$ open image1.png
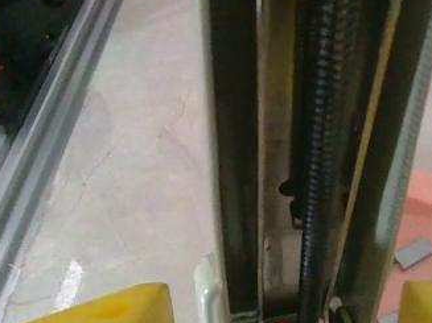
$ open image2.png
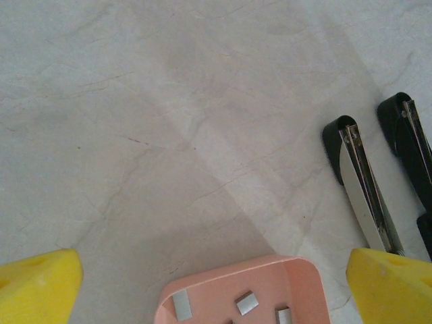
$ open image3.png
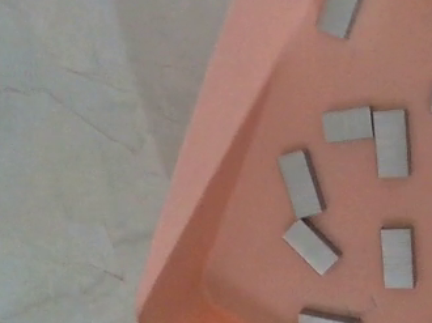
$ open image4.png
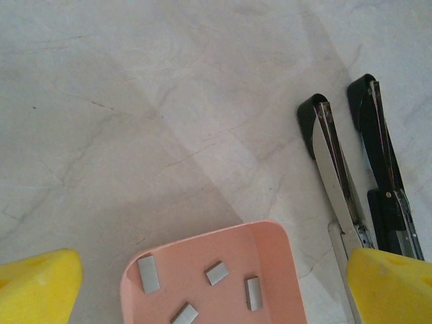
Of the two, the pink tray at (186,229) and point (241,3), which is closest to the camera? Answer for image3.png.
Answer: point (241,3)
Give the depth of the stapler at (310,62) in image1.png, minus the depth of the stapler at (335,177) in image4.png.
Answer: -204 millimetres
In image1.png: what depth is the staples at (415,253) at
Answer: 344 millimetres
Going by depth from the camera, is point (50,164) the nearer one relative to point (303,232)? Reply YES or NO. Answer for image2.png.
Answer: YES
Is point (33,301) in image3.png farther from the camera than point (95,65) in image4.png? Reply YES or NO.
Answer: YES
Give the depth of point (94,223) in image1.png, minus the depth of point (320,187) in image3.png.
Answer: 165 millimetres
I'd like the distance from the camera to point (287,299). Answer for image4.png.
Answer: 220 millimetres
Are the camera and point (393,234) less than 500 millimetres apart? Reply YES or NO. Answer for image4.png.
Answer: YES
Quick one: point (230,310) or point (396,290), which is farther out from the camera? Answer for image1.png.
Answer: point (396,290)
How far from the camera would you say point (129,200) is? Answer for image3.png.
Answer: 266 millimetres
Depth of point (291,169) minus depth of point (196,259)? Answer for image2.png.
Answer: 34 millimetres
